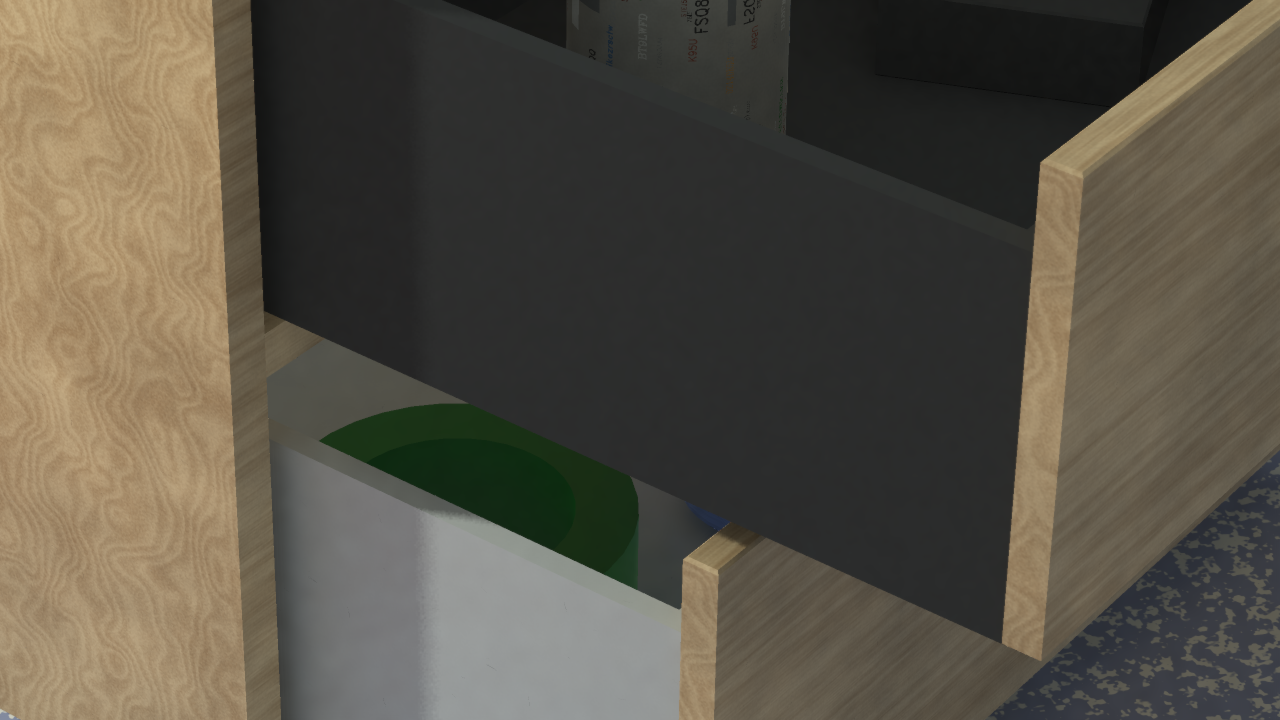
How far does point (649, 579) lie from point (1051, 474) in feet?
1.138

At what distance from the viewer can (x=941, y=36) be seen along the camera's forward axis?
4.248 ft

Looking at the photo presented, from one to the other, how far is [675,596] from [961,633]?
0.122 m

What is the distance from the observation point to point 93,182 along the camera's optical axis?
3.869 feet

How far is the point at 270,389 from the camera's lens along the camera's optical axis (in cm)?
145.1

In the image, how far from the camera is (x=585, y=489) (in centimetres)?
132.2

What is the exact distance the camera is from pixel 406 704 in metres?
1.241

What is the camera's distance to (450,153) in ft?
3.672

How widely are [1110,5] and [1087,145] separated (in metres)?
0.299

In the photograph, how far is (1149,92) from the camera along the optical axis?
3.333 ft

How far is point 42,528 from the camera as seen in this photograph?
4.172ft

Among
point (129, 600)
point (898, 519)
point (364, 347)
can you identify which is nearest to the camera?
point (898, 519)

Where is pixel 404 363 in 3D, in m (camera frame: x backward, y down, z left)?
(-1.170, 0.001, 0.066)

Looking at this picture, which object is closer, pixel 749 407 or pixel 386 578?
pixel 749 407

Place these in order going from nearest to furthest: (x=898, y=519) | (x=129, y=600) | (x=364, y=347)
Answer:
(x=898, y=519) < (x=364, y=347) < (x=129, y=600)

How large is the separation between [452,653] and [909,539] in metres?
0.190

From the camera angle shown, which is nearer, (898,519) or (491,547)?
(898,519)

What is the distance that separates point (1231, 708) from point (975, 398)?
1.099ft

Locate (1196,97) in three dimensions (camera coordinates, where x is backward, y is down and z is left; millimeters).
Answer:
(-1020, -64, -137)

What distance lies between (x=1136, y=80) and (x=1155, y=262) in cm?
26.0

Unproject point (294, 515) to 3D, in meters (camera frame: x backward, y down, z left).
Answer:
(-1.233, 0.046, 0.102)

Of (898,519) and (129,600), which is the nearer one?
(898,519)

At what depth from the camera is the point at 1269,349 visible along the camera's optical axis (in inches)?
43.97
